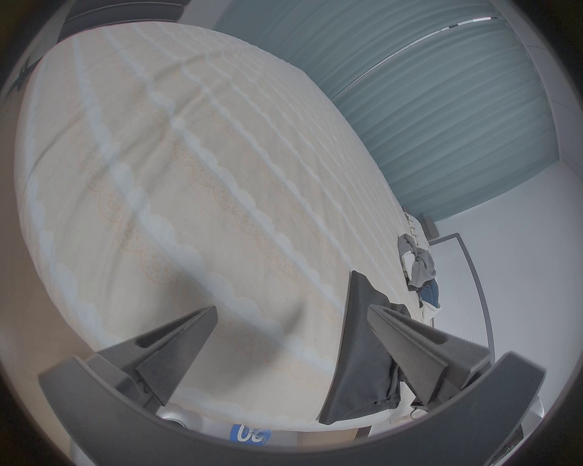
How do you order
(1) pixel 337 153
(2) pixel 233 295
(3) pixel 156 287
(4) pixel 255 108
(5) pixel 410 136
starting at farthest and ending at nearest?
(5) pixel 410 136, (1) pixel 337 153, (4) pixel 255 108, (2) pixel 233 295, (3) pixel 156 287

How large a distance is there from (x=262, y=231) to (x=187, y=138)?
0.121m

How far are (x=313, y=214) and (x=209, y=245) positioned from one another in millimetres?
144

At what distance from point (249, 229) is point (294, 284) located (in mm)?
69

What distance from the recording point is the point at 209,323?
0.255 feet

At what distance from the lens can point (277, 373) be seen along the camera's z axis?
0.345 feet

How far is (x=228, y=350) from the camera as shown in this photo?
0.091 meters

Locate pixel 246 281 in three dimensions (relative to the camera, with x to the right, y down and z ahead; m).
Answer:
(-0.035, 0.039, 0.121)

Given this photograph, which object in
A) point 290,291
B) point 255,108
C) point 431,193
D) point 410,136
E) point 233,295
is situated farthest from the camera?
point 431,193

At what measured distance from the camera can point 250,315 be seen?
0.368 ft

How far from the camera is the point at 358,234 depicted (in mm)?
304

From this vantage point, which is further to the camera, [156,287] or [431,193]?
[431,193]

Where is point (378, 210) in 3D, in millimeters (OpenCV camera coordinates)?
(306, -80, 504)

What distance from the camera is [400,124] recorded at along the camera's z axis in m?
1.016

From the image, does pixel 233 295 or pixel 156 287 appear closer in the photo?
pixel 156 287

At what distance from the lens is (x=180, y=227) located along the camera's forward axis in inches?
3.95

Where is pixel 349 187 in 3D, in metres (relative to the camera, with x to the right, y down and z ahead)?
(0.144, -0.111, 0.362)

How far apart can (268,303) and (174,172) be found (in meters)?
0.136

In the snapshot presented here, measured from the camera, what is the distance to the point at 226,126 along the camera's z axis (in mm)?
162

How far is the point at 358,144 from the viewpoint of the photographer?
81.6cm

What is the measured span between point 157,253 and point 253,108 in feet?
0.844

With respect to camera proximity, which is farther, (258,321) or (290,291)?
(290,291)

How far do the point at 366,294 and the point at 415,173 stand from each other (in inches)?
64.60
